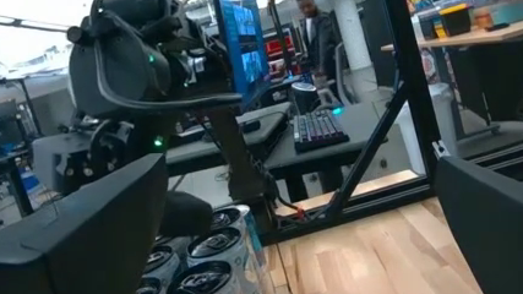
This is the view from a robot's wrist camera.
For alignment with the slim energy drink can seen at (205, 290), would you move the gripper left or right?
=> left
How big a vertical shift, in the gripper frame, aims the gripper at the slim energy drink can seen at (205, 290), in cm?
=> 18.6 down
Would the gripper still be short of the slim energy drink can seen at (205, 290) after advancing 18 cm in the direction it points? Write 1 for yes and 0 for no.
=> 0
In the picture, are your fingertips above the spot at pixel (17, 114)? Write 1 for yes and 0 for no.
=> 0
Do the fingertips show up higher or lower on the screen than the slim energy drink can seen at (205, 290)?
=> higher
